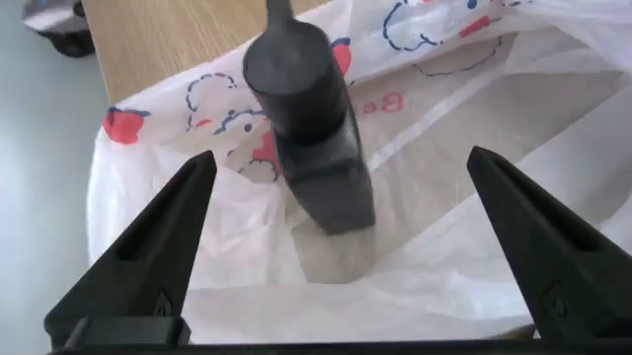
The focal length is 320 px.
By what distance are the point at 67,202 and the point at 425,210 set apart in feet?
4.387

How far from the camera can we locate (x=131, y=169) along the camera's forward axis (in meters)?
0.168

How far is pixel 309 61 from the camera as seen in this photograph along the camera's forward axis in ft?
0.339

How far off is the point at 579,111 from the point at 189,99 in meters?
0.235

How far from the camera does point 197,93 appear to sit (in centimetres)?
19.0

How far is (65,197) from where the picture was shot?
45.20 inches

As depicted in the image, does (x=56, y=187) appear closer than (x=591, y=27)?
No

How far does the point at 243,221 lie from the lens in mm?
193

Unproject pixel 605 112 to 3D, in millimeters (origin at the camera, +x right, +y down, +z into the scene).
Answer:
(170, -37, 190)

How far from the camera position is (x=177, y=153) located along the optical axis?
0.200 m

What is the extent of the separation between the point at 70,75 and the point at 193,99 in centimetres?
162.0

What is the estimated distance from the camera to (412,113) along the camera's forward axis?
22.9cm

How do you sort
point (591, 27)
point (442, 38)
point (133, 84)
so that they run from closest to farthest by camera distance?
point (591, 27)
point (442, 38)
point (133, 84)

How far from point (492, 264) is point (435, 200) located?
0.183 feet

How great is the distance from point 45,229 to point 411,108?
1346mm

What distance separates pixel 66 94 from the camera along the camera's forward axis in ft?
4.461

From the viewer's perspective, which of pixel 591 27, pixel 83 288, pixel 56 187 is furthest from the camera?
pixel 56 187

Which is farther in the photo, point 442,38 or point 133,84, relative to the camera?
point 133,84

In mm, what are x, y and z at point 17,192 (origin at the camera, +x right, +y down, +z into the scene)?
(-1102, 60, 1185)

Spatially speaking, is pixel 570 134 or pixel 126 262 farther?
pixel 570 134

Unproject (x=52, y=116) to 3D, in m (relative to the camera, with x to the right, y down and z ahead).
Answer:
(-1.081, -0.245, 1.318)

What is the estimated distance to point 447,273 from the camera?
0.151 metres

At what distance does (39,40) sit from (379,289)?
205.7 centimetres
